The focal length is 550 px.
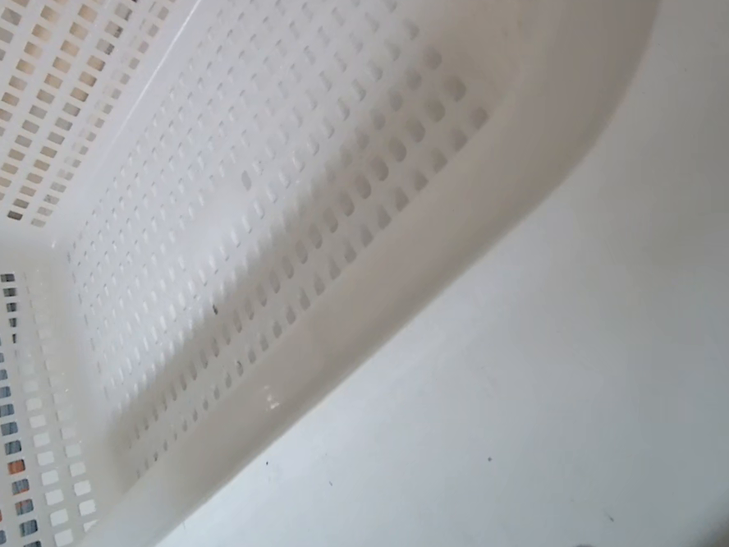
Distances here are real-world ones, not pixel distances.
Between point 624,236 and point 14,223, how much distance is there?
0.33 metres

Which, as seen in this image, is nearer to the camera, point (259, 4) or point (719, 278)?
point (719, 278)

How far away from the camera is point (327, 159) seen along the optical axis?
0.743 feet

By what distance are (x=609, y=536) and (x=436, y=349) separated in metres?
0.07

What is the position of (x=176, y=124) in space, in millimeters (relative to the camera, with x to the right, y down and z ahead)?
(-99, -73, 281)

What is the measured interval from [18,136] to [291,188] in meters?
0.18

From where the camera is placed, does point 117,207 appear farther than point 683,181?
Yes

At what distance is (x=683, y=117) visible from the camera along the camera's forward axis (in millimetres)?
161

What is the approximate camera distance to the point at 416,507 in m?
0.19

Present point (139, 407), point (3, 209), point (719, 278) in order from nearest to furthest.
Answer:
point (719, 278) → point (139, 407) → point (3, 209)

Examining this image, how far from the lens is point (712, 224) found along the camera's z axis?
0.15 meters

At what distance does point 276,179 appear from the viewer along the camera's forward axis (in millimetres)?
241

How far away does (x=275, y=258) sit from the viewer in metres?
0.24

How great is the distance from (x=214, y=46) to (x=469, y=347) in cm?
18.6

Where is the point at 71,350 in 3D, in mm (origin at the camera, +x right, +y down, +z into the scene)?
(-176, 43, 313)

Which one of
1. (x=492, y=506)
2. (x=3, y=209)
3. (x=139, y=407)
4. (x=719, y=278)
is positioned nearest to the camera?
(x=719, y=278)

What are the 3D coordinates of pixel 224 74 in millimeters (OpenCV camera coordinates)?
(-69, -90, 263)

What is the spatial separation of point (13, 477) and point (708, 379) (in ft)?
0.97

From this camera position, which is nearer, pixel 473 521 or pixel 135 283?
pixel 473 521

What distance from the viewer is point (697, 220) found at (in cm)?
15.7

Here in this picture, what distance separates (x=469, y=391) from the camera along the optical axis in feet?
0.61

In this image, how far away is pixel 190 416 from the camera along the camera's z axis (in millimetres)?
260

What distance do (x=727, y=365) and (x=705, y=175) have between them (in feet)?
0.15
